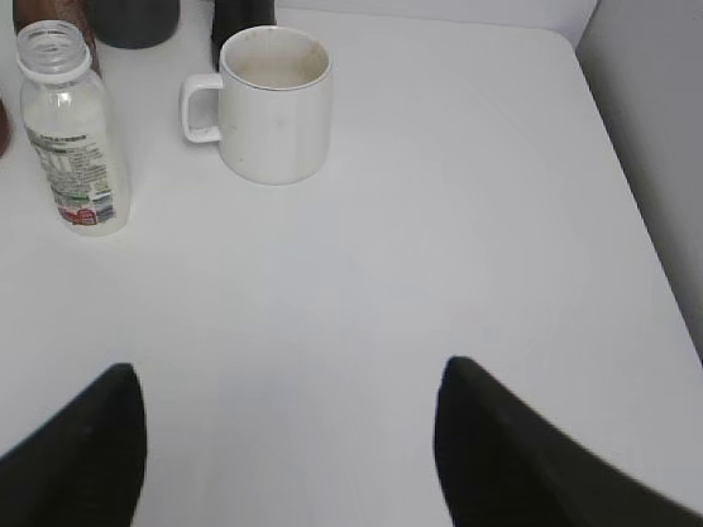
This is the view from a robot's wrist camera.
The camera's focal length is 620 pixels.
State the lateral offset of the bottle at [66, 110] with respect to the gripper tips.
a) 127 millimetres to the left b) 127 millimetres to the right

a

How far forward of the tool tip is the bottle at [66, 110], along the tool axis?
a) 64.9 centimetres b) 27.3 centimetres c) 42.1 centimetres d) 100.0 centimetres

b

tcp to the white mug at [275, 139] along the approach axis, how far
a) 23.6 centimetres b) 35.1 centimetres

b

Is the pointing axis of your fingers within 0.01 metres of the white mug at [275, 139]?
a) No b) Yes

a

